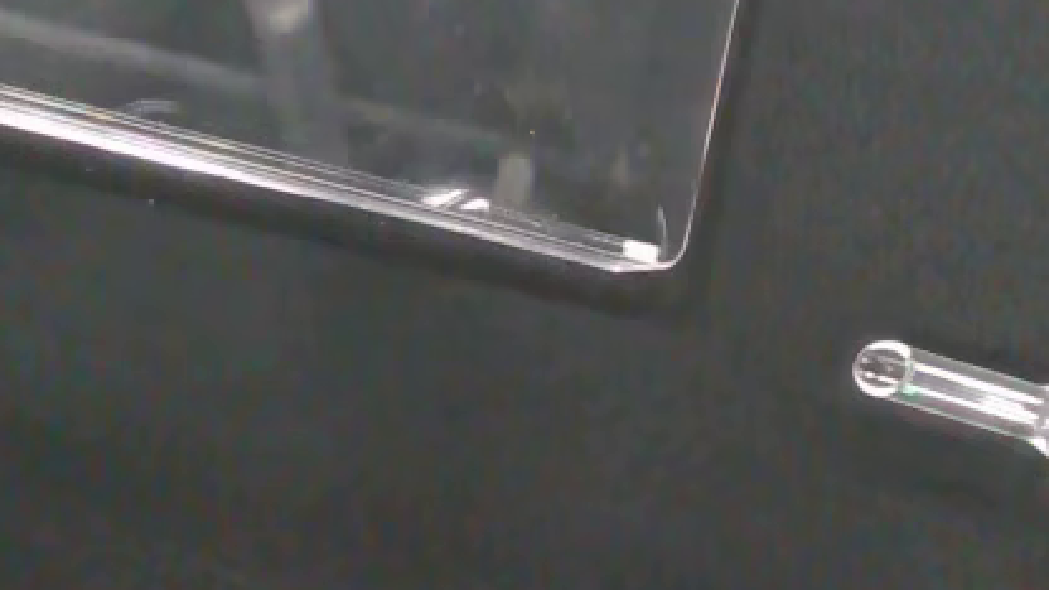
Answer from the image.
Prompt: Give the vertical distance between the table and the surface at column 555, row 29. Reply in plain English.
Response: Its height is 0.0 cm.

